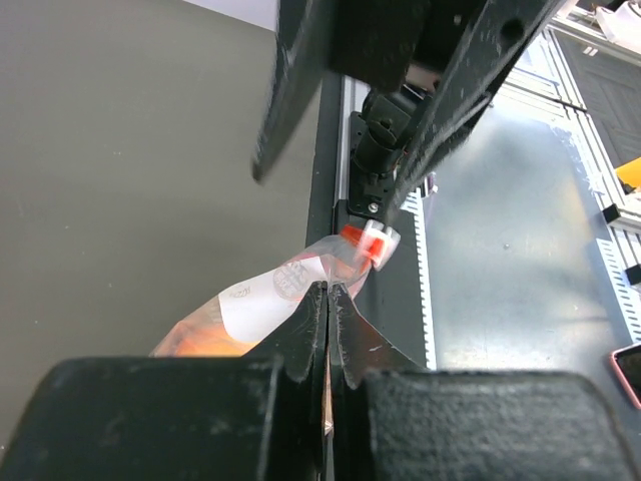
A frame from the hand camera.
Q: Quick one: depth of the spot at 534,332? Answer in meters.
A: around 0.525 m
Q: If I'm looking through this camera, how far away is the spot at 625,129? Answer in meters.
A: around 0.932 m
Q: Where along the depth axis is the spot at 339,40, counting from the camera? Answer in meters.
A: around 0.181 m
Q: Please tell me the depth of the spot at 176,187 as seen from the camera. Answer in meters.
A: around 0.464 m
